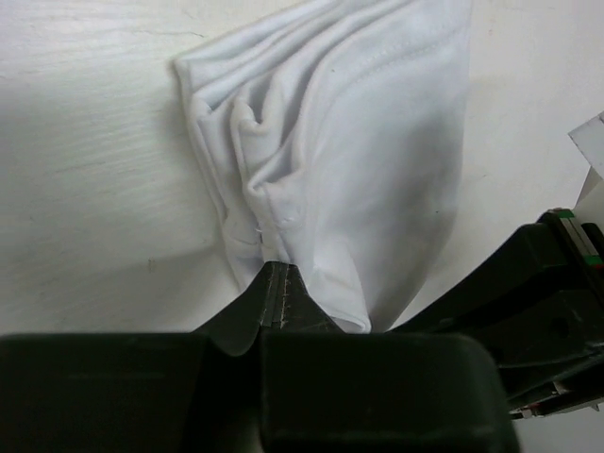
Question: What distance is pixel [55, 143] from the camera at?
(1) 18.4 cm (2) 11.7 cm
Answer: (2) 11.7 cm

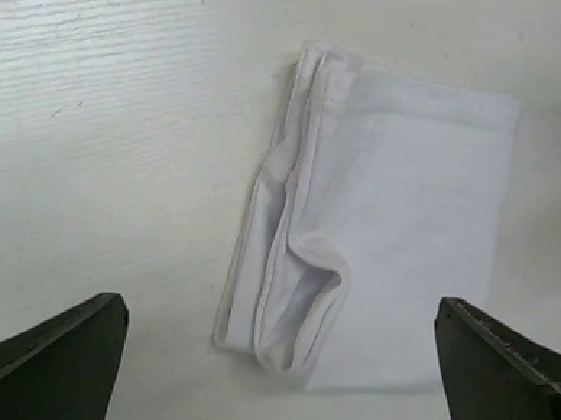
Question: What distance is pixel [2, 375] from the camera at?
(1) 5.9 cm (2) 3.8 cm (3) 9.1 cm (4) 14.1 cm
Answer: (3) 9.1 cm

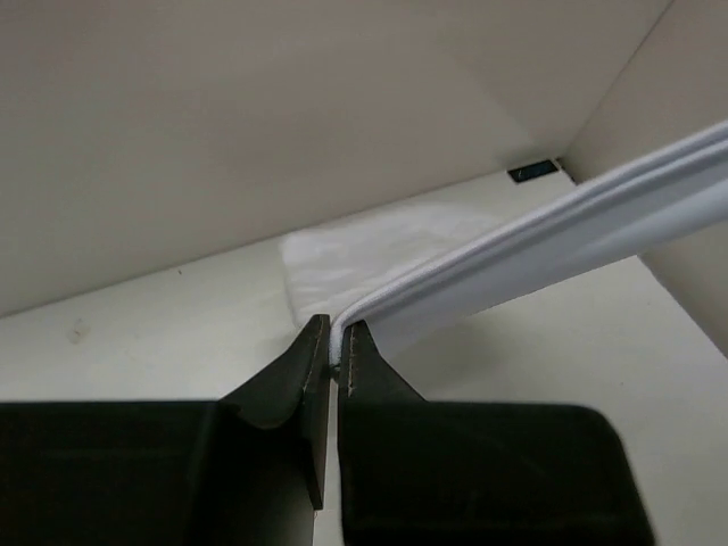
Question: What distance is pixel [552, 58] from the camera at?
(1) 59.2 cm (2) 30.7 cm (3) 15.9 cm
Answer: (1) 59.2 cm

